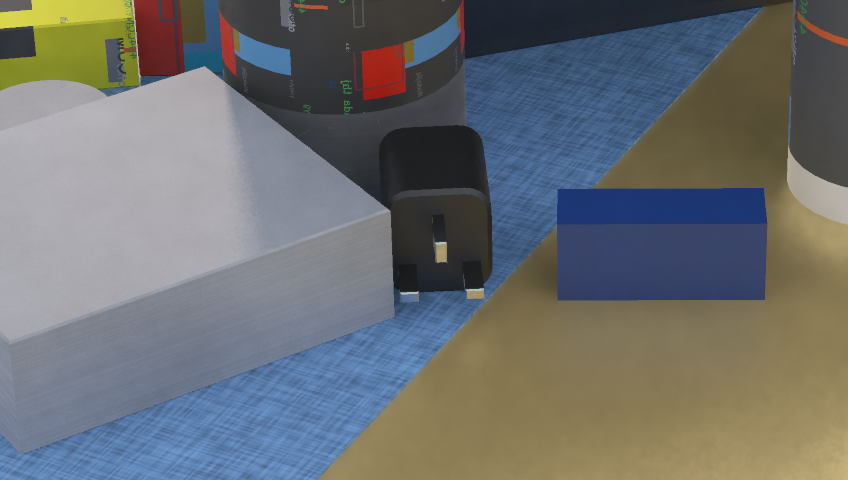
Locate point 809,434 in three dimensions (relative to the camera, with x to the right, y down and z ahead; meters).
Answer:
(0.123, 0.062, 1.027)

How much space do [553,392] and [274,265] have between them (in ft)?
0.33

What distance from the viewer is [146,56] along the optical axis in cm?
123.8

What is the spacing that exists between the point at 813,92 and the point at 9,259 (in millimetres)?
287

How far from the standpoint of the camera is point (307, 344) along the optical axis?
3.520 ft

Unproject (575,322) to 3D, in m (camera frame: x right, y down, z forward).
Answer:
(0.051, 0.028, 1.087)

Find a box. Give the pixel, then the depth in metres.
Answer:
(170, 254), 1.046 metres

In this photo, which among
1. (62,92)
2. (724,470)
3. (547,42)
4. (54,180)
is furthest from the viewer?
(547,42)

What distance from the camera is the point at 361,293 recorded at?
1.08m

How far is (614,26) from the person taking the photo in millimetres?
1260

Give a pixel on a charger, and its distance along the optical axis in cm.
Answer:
(437, 210), 108.5 cm

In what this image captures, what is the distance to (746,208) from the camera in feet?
3.57

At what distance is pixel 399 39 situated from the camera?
1121mm

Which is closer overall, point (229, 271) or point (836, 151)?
point (229, 271)

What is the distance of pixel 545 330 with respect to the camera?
108.3 centimetres

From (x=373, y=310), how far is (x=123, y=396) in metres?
0.10

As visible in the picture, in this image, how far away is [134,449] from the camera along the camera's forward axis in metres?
1.03

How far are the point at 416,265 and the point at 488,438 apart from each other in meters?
0.09

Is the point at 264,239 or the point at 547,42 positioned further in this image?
the point at 547,42
